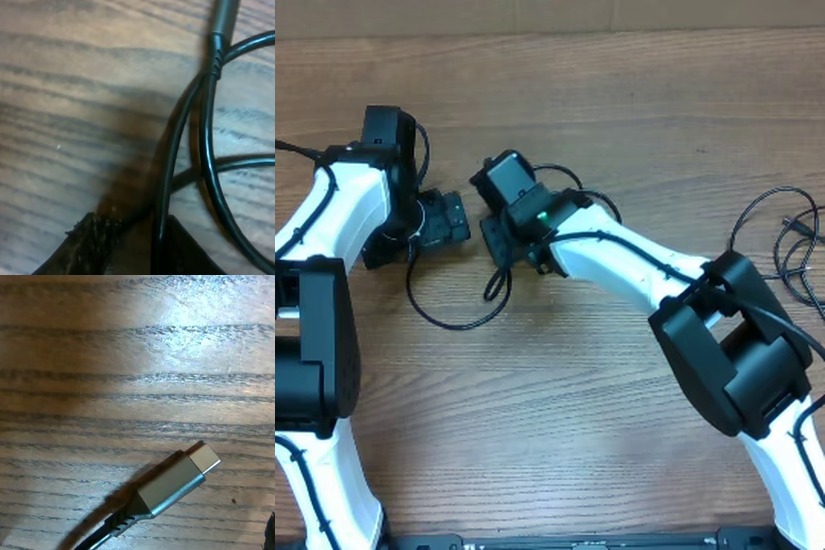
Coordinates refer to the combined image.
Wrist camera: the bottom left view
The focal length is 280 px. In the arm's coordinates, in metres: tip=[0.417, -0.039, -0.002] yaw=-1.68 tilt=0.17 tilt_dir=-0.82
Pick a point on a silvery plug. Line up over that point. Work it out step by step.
Silvery plug: at (176, 482)
Going straight down, the gripper lands at: (130, 523)
Offset right in the picture ≈ 0.016 m
Offset up in the picture ≈ 0.015 m
Picture right, in the arm's axes = (cos(yaw), sin(yaw)) = (cos(-1.68), sin(-1.68)) = (-0.109, -0.994)
Picture up, in the arm's axes = (-sin(yaw), cos(yaw)) = (0.994, -0.109)
Move = offset right × picture right + offset up × picture up = 0.016 × (-0.109, -0.994) + 0.015 × (0.994, -0.109) = (0.013, -0.018) m
New position = tip + move = (0.417, -0.039) + (0.013, -0.018) = (0.430, -0.057) m
Length of the move = √(0.013² + (-0.018)²) = 0.022 m
Lined up already (within 0.02 m)? 0.022 ≥ 0.02, so no
